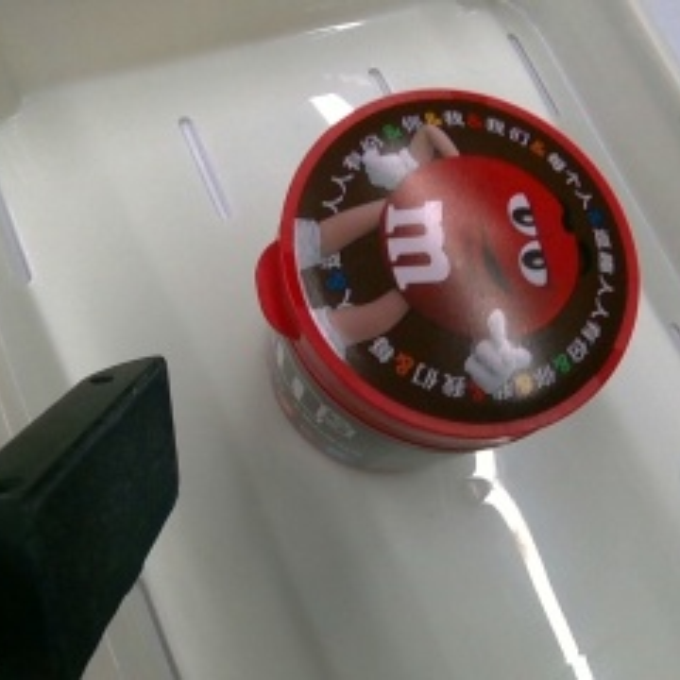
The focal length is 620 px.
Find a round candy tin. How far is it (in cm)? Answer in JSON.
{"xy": [449, 270], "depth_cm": 10.2}
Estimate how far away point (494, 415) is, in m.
0.100
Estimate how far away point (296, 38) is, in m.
0.202
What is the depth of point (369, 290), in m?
0.100
